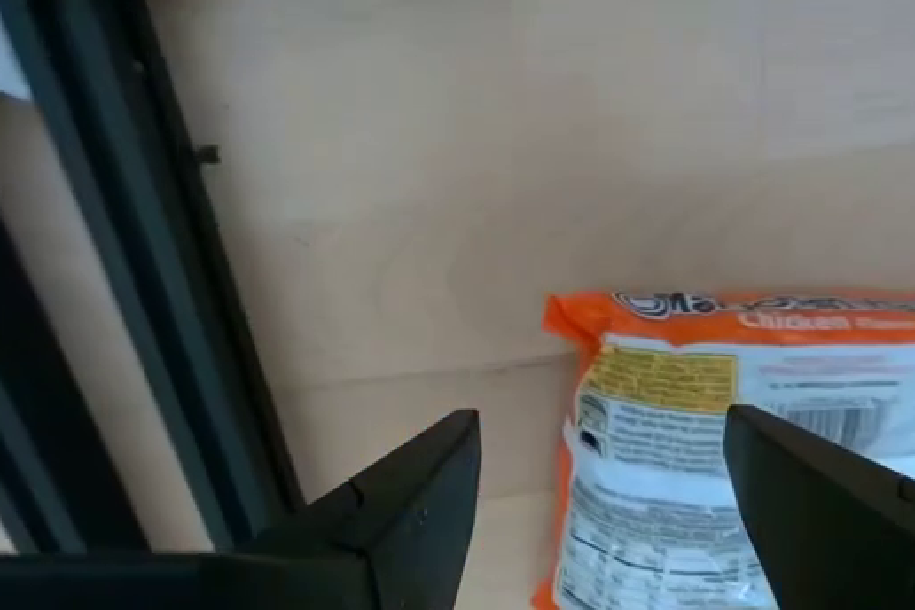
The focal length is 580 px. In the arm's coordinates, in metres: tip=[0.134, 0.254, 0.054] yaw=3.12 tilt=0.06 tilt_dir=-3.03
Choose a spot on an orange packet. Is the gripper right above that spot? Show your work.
Orange packet: pixel (680, 465)
Spot straight below the gripper: (580, 363)
Error right in the image ≈ 0.021 m
Error up in the image ≈ -0.020 m
Image right, in the arm's axes = (cos(yaw), sin(yaw)) = (cos(3.12), sin(3.12)) = (-1.000, 0.022)
Image up, in the arm's axes = (-sin(yaw), cos(yaw)) = (-0.022, -1.000)
Move = error right * image right + error up * image up = 0.021 * (-1.000, 0.022) + (-0.020) * (-0.022, -1.000) = (-0.021, 0.020) m
Goal = tip + move = (0.134, 0.254) + (-0.021, 0.020) = (0.113, 0.274) m
Distance to move = sqrt((-0.021)^2 + 0.020^2) = 0.029 m
Lined up (within 0.02 m)? 0.029 >= 0.02, so no
